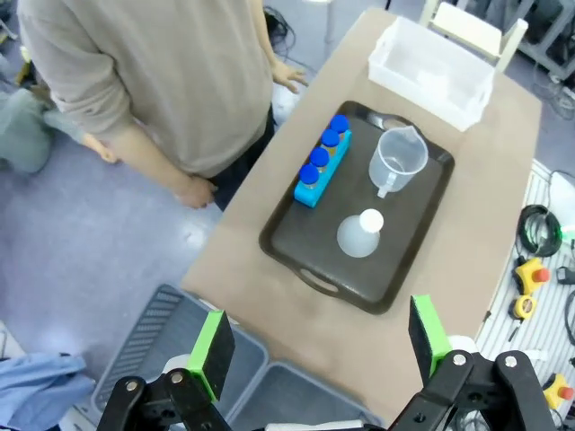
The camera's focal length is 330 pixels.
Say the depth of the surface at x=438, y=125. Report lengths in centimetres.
70.5 centimetres
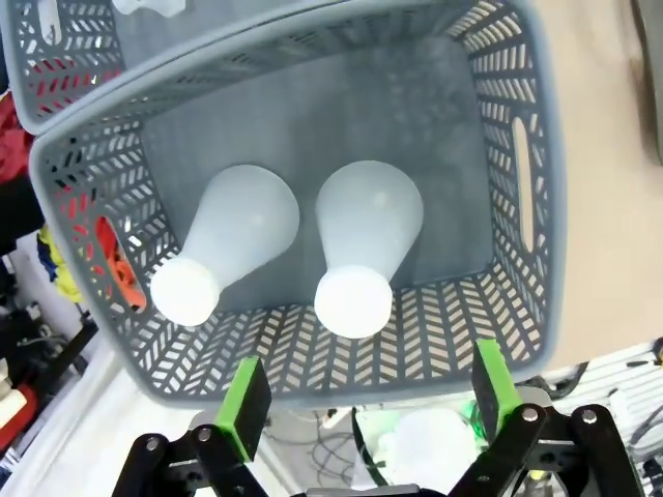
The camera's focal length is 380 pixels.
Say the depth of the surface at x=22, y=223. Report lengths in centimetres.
95.6 centimetres
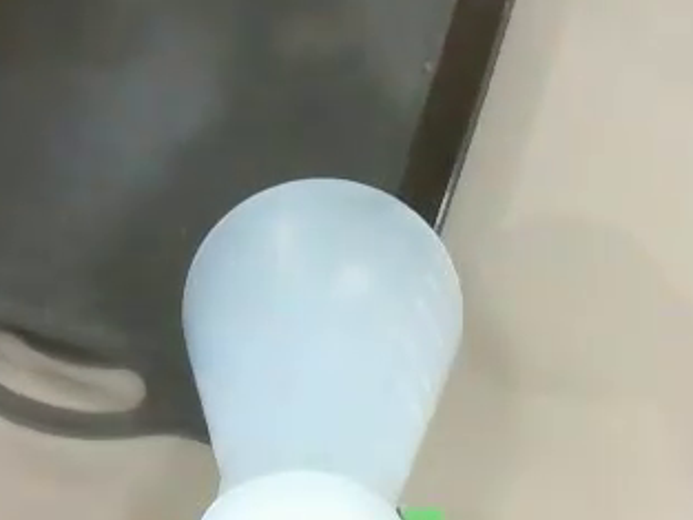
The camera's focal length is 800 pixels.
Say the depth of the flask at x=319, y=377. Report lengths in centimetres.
16.4 centimetres
